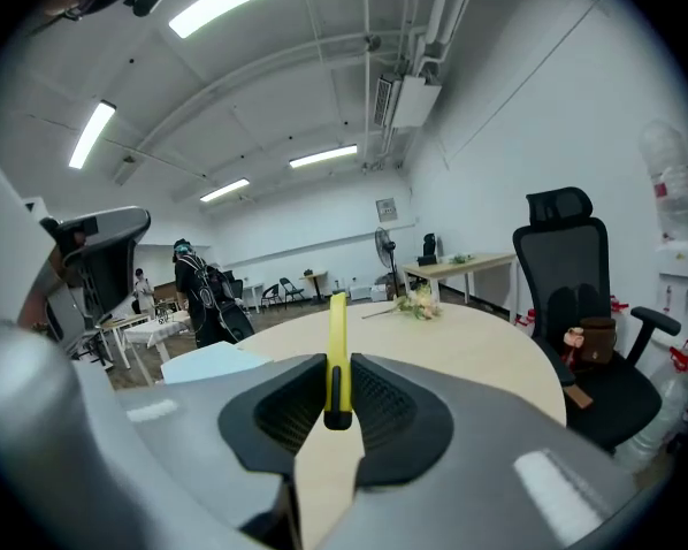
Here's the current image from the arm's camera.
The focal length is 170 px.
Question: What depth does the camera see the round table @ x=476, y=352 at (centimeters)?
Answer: 33.8

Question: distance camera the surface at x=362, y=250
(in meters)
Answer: 4.591

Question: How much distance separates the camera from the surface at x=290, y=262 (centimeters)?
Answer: 470.4

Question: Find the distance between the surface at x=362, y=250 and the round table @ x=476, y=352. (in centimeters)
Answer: 434.1

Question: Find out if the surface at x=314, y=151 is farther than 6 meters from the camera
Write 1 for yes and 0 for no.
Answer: 0

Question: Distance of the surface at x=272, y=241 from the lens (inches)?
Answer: 179.8

